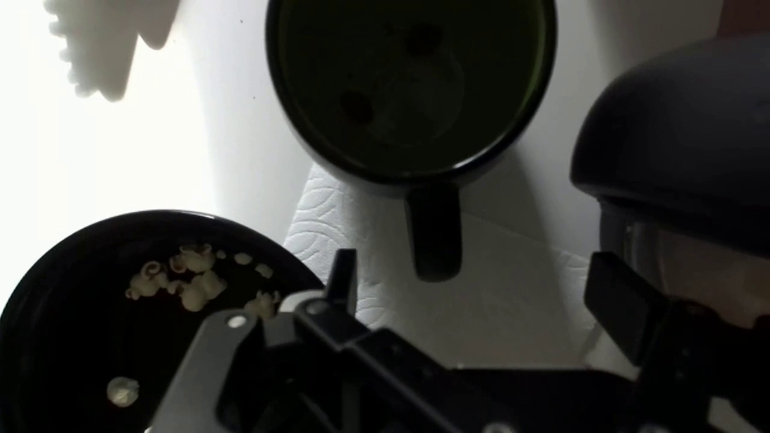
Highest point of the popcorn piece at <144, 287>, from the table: 20 millimeters
